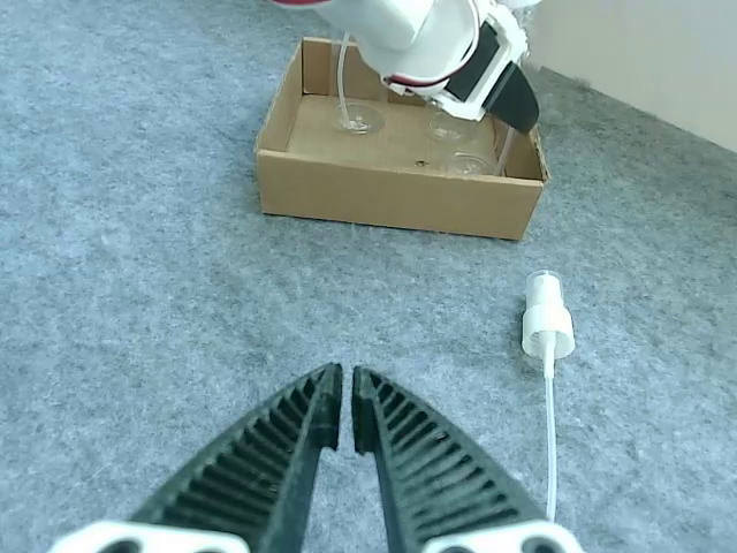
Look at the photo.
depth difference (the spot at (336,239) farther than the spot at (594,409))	6.2cm.
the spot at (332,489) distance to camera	19.4cm.
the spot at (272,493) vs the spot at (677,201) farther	The spot at (677,201).
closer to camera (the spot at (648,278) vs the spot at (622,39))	The spot at (648,278).
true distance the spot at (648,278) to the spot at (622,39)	23.8cm.
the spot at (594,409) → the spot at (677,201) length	19.1cm.
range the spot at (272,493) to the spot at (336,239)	21.1cm.
